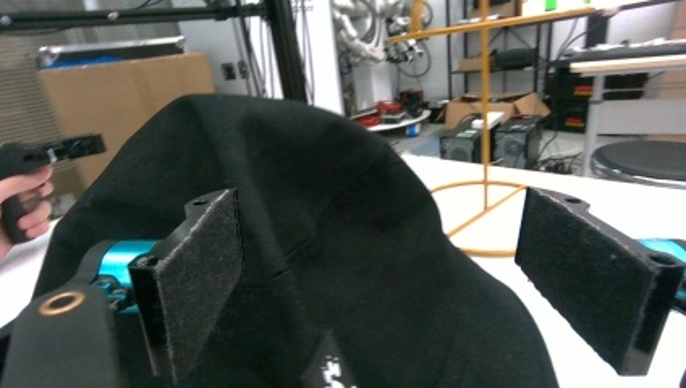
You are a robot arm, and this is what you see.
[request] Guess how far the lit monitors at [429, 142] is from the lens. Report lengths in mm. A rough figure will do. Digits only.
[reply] Not in view.
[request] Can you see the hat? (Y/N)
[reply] Y.
